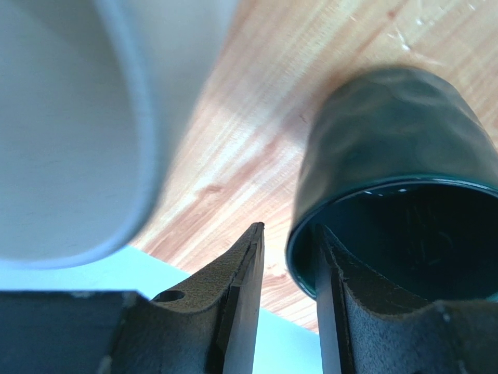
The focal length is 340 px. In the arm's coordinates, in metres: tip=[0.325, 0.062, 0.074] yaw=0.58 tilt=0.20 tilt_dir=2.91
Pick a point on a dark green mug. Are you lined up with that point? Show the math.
Dark green mug: at (401, 223)
Where the gripper would land: (306, 148)
Gap right in the image ≈ 0.056 m
Gap up in the image ≈ -0.021 m
Image right, in the arm's axes = (cos(yaw), sin(yaw)) = (cos(0.58), sin(0.58)) = (0.836, 0.548)
Image up, in the arm's axes = (-sin(yaw), cos(yaw)) = (-0.548, 0.836)
Move = gap right × image right + gap up × image up = 0.056 × (0.836, 0.548) + (-0.021) × (-0.548, 0.836) = (0.058, 0.013) m
Target = tip + move = (0.325, 0.062) + (0.058, 0.013) = (0.383, 0.075) m
Length of the move = √(0.058² + 0.013²) = 0.059 m
Lined up (within 0.02 m)? 0.059 ≥ 0.02, so no
